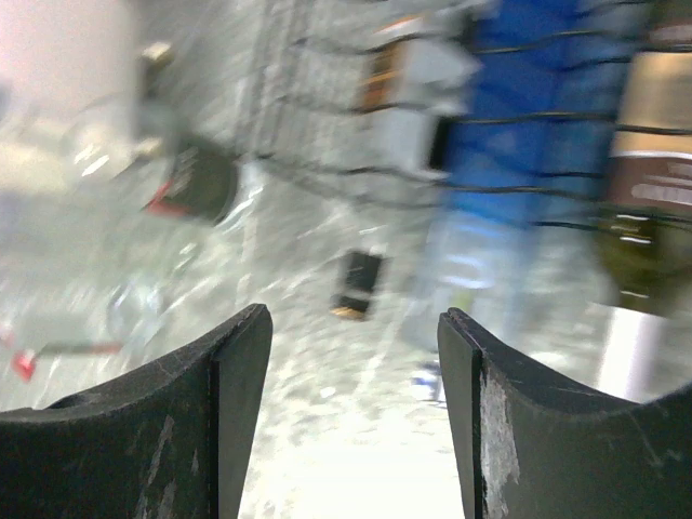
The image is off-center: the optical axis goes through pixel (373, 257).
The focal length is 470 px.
- Please determine the vector pointing from the gripper's fingertips to the white label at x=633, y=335, with components in mm along the camera axes (x right, y down, z forward).
= 147, 24, 104
- Where does the bottle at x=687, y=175 lie, in mm, relative to the point between the gripper's closed fingertips? Use camera axes x right, y down, z forward.
= 162, -59, 82
